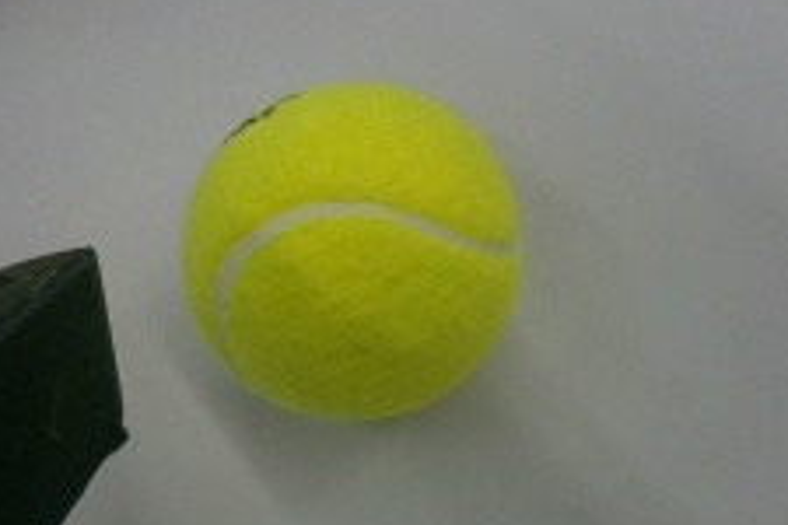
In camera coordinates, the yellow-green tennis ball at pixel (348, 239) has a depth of 12.7 centimeters.
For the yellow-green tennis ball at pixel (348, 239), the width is 6.2 centimeters.
